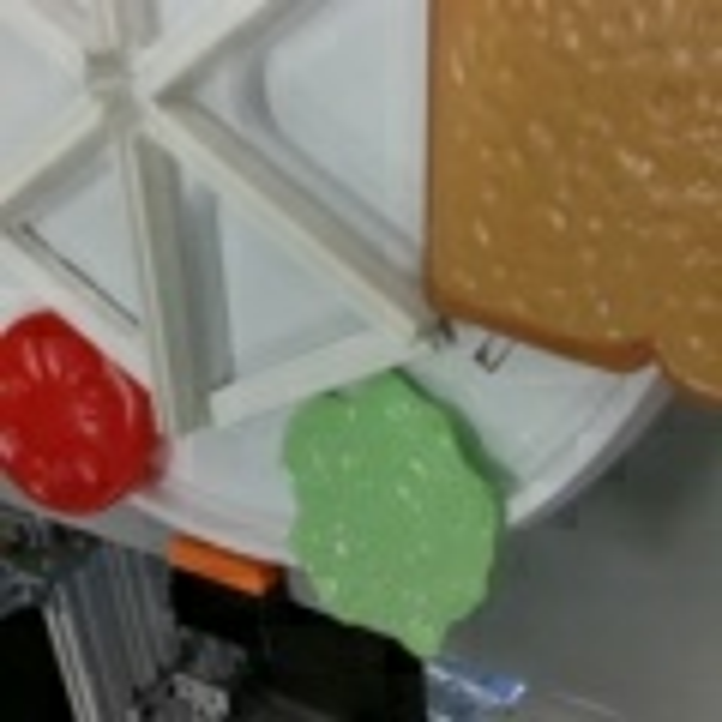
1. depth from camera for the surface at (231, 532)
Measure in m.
Roughly 0.276 m
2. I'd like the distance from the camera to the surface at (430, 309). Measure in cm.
Roughly 19.7 cm
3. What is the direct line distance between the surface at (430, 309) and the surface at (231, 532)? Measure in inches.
Roughly 4.5 in
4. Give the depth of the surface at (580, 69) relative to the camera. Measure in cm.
Roughly 15.2 cm
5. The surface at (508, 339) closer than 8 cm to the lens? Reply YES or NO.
NO
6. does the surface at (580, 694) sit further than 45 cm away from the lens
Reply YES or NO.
NO
